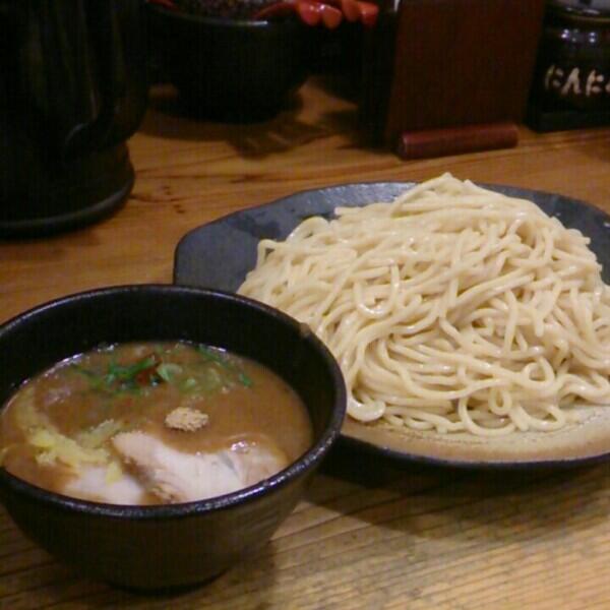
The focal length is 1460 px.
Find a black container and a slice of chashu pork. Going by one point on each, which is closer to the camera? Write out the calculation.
Black container: pixel (230, 61), depth ≈ 100.2 cm
Slice of chashu pork: pixel (195, 467), depth ≈ 61.8 cm
Depths: 61.8 < 100.2
Closer: slice of chashu pork
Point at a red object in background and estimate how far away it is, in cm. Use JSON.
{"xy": [456, 140], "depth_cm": 103.6}
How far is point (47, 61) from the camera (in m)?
0.79
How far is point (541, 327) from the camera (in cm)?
74.4
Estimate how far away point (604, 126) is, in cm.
112.6
